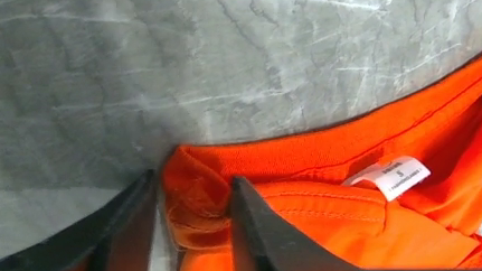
Suppose the white label at column 397, row 176 gets nudged to the right in the picture; would it end up more centred?
no

Should a rope on the orange cloth at column 474, row 125 be pulled leftwards to centre it in the frame?
yes

